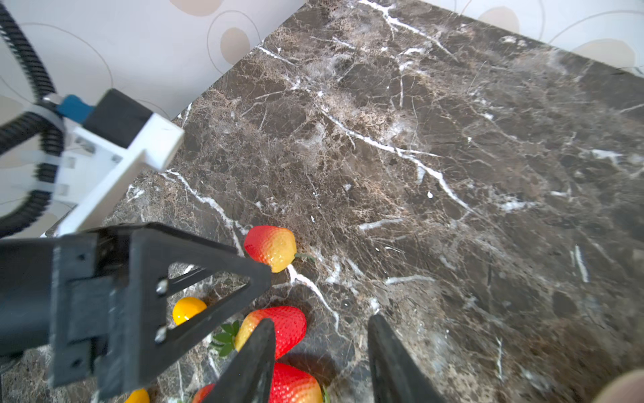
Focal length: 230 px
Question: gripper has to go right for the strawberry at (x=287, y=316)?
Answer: No.

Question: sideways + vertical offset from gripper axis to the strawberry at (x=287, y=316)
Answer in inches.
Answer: 1.1 inches left, 3.4 inches down.

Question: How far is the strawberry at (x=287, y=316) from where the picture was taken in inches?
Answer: 7.7 inches.

